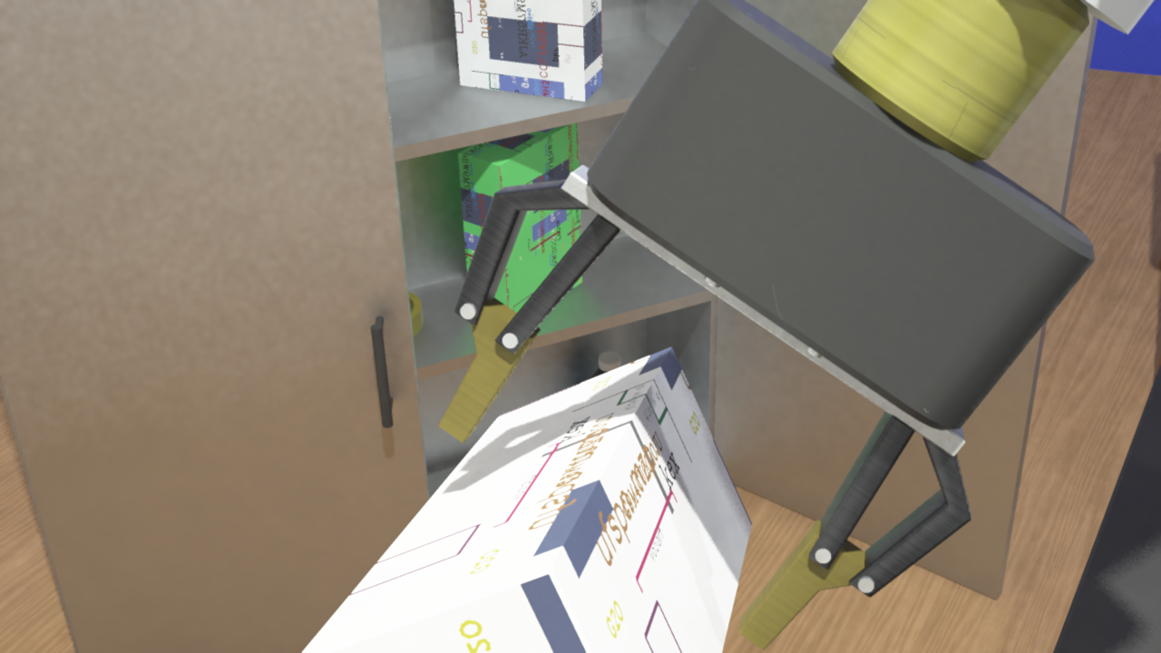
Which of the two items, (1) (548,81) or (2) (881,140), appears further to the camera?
(1) (548,81)

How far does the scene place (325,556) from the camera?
1.575 m

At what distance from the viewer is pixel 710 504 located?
49.5 centimetres

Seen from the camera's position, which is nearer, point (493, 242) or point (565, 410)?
point (493, 242)

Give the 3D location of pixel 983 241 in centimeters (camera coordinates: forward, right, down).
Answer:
(37.7, 10.5, -2.2)

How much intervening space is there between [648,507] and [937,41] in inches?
6.16

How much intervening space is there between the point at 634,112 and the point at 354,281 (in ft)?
3.378

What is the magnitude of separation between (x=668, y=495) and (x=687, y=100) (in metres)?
0.131

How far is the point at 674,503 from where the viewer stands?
1.492 ft

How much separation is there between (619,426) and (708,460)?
8.0cm

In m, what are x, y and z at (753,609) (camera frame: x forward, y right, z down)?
(0.437, 0.052, 0.085)

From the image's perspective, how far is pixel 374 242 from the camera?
1.376m

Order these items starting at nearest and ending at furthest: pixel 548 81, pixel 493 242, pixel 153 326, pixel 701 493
pixel 493 242
pixel 701 493
pixel 153 326
pixel 548 81

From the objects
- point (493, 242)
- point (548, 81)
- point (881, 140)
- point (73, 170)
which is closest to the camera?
point (881, 140)

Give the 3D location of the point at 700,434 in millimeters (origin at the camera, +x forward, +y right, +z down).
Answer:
(519, 43, 39)

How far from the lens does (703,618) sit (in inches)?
17.19

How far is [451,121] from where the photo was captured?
1577 mm

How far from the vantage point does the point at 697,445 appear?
510 millimetres

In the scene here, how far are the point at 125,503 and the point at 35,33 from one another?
517 millimetres

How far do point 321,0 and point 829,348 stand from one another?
0.951 m

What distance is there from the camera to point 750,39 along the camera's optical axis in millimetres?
376

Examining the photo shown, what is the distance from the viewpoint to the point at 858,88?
1.244 ft
